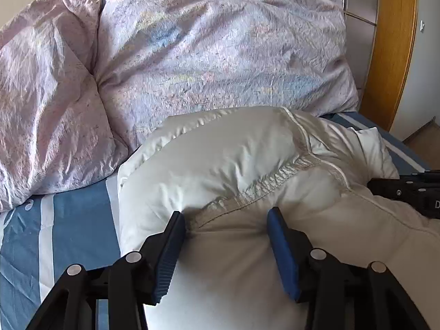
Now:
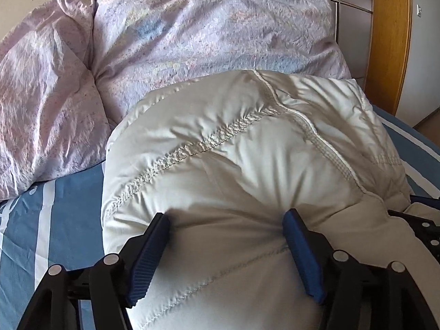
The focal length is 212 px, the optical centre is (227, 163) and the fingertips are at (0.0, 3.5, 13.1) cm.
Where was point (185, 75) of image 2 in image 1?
[200, 91]
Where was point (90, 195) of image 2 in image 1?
[94, 218]
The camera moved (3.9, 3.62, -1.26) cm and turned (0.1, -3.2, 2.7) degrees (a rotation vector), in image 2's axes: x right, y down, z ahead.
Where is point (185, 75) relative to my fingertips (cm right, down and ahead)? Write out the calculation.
In image 1: (200, 91)
Lens distortion: too large to triangulate
Depth by eye ≈ 32.0 cm
Right of the camera ≈ -6.9 cm
Down from the camera ≈ -14.3 cm
Offset = (right, down, depth) - fingertips = (-6.9, -14.3, 32.0) - (0.0, 3.5, 13.1) = (-6.9, -17.8, 18.9) cm
Between the fingers? no
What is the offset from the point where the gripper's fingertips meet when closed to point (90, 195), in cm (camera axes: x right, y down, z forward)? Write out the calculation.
In image 1: (94, 218)
Lens distortion: too large to triangulate
Depth by eye ≈ 25.7 cm
Right of the camera ≈ -19.8 cm
Down from the camera ≈ 4.7 cm
Offset = (right, down, depth) - fingertips = (-19.8, 4.7, 25.7) - (0.0, 3.5, 13.1) = (-19.8, 1.2, 12.6) cm
Between the fingers? no
